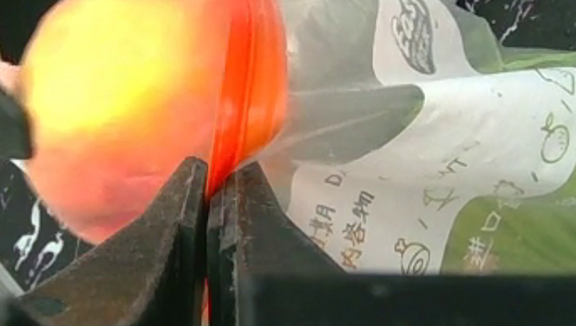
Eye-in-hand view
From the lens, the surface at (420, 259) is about 178 millimetres away.
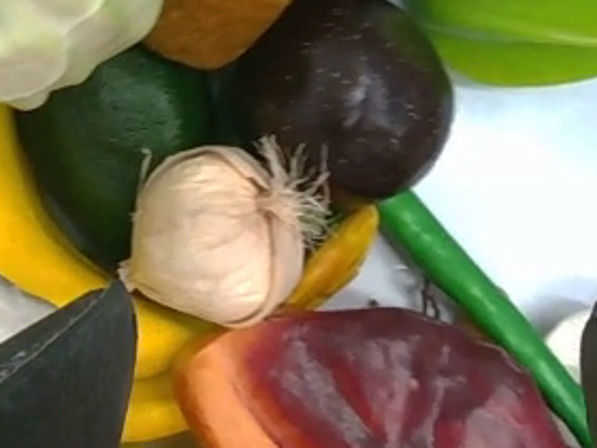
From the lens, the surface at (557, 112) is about 315 millimetres away.
